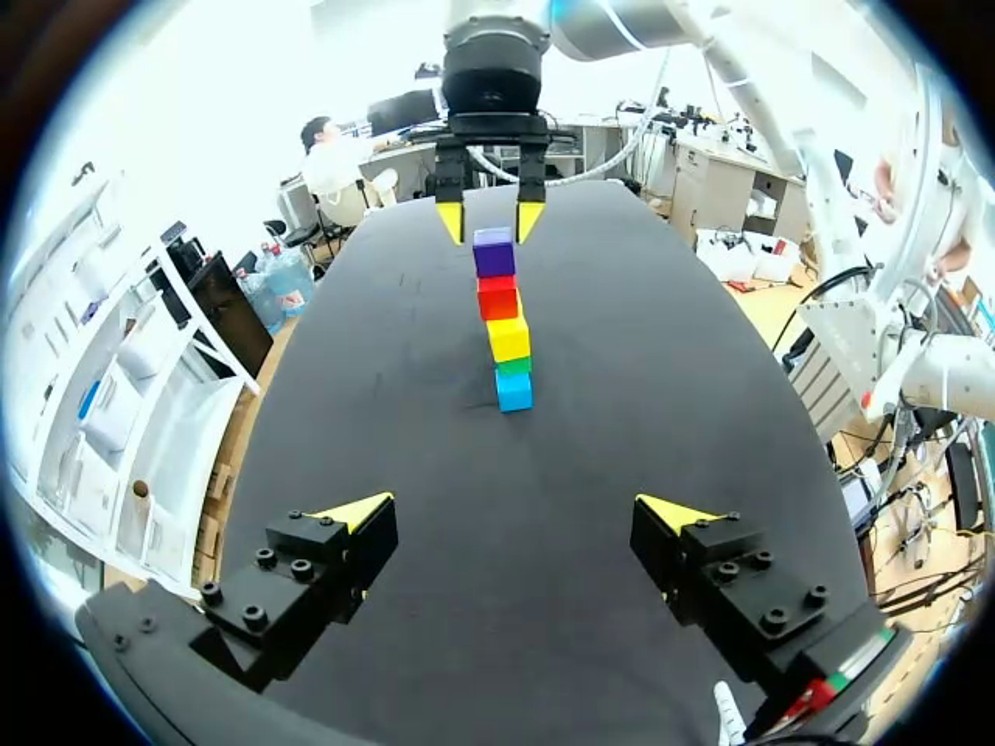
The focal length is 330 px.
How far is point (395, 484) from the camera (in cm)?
27.3
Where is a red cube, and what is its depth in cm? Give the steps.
Pixel: (495, 291)
Opposite edges: (496, 277), (499, 319)
Apparent size = sqrt((499 - 496)^2 + (319 - 277)^2) = 42 px
Real size: about 3.3 cm
Depth = focal length * real size / apparent size = 330 * 3.3 / 42 = 25.9 cm
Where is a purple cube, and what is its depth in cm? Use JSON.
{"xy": [492, 244], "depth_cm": 22.8}
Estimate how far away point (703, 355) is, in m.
0.340
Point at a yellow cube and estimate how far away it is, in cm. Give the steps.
Pixel: (509, 333)
Opposite edges: (490, 338), (528, 329)
Apparent size = sqrt((528 - 490)^2 + (338 - 329)^2) = 39 px
Real size: about 3.0 cm
Depth = focal length * real size / apparent size = 330 * 3.0 / 39 = 25.4 cm
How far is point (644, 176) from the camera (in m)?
2.213
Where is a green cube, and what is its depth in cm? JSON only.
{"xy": [516, 366], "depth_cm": 28.4}
